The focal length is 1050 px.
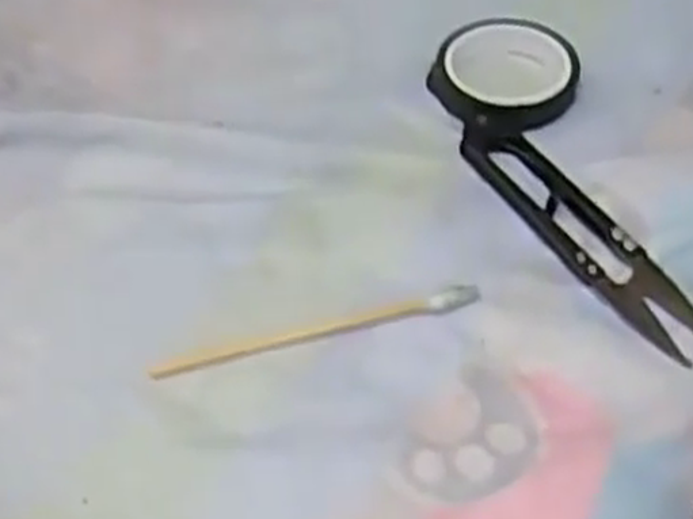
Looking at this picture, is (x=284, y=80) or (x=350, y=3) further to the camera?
(x=350, y=3)

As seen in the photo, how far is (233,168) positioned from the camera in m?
0.336

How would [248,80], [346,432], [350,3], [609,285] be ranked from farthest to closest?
[350,3] → [248,80] → [609,285] → [346,432]

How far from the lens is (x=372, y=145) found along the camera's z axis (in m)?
0.349

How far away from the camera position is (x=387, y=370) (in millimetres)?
292

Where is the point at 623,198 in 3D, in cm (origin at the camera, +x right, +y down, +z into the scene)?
(8.7, -1.9, 33.4)

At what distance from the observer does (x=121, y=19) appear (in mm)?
395

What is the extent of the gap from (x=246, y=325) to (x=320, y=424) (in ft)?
0.131

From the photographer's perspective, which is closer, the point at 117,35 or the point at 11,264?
the point at 11,264

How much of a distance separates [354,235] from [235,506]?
0.095m

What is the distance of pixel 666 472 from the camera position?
26.9cm

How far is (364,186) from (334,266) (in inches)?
1.32

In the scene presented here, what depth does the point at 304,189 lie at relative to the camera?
0.333 m

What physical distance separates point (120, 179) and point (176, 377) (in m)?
0.076

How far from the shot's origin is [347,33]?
39.1 cm

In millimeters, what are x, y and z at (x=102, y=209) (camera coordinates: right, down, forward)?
(-76, -15, 328)

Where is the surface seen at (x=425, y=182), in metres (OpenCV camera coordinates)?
(0.025, -0.024, 0.337)

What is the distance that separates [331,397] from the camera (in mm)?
286

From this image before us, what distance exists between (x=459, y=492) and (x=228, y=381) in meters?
0.071

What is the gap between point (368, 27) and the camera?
39.4 centimetres

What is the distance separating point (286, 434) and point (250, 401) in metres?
0.015

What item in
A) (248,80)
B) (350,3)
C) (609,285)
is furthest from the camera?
(350,3)

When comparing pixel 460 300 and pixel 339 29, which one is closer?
pixel 460 300
